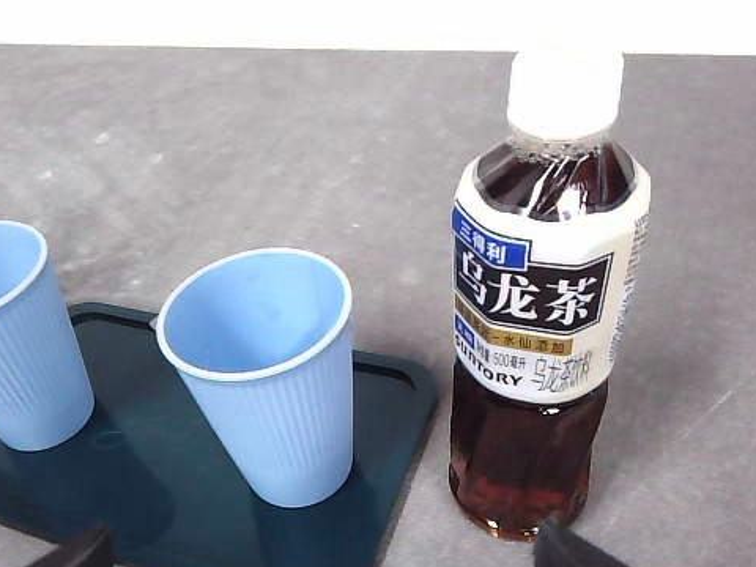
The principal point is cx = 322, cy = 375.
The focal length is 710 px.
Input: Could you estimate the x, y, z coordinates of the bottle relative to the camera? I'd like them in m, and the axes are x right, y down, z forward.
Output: (0.066, -0.046, 0.205)
